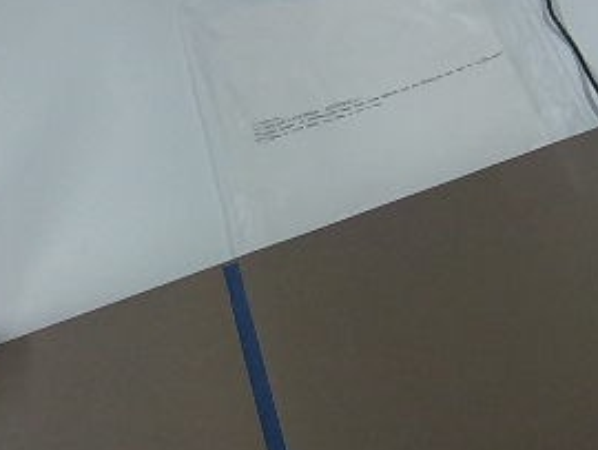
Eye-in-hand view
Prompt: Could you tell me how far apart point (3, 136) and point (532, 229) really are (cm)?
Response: 48.3 centimetres

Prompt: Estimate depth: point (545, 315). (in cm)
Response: 55.9 centimetres

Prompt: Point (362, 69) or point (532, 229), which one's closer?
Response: point (532, 229)

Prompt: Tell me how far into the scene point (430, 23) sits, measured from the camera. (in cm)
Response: 82.5 centimetres

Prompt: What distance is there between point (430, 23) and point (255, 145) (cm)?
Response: 17.4 centimetres

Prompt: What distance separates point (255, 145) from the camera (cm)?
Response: 80.4 centimetres

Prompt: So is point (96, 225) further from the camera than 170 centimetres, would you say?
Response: no

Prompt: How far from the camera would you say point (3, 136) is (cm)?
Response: 87.6 centimetres

